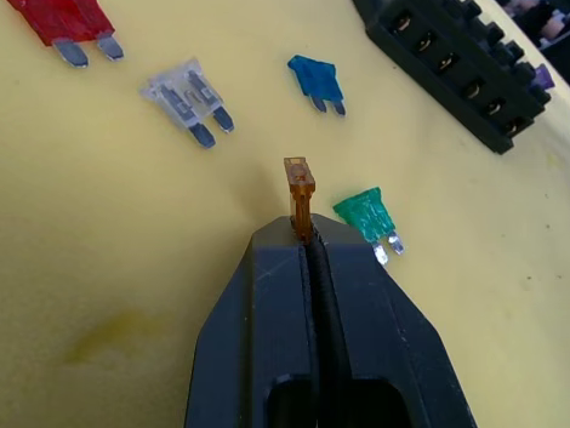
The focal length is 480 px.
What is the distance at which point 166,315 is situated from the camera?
0.277 ft

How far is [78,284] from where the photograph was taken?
78 millimetres

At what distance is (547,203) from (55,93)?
25.7 centimetres

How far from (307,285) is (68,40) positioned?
0.075 metres

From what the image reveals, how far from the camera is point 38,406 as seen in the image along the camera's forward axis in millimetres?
67

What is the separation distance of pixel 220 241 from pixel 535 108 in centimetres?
20.5

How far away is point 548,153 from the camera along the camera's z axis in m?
0.332

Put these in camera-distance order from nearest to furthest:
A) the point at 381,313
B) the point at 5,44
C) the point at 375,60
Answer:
the point at 381,313 < the point at 5,44 < the point at 375,60

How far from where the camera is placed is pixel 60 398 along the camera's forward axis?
0.227 ft

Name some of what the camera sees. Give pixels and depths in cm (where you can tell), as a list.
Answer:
- orange fuse [300, 190]: 10.6 cm
- fuse box [452, 51]: 22.9 cm
- purple fuse [541, 78]

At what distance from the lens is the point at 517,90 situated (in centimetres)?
23.6

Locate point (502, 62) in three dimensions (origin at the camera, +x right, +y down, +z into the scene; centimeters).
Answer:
(10.4, -7.3, 23.4)

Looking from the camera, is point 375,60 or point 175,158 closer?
point 175,158

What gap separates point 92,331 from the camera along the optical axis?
2.99 inches

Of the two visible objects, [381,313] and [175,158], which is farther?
[175,158]

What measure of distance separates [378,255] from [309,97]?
0.186 ft

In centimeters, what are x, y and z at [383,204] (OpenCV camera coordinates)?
(2.9, -0.3, 14.4)

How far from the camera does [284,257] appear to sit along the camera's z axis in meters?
0.078
